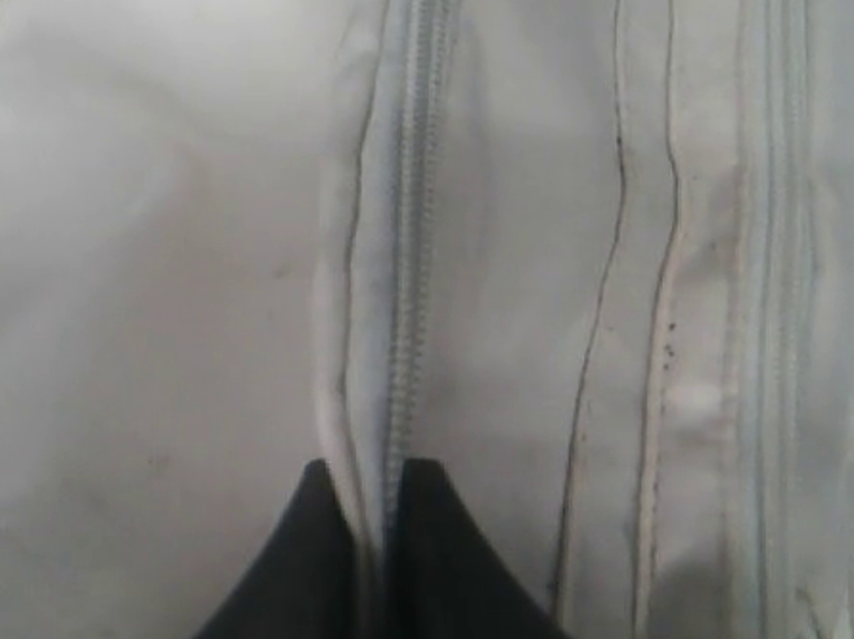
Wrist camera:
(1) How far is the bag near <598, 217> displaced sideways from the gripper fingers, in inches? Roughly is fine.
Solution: 2 in right
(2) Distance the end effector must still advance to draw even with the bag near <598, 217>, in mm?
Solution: 74 mm
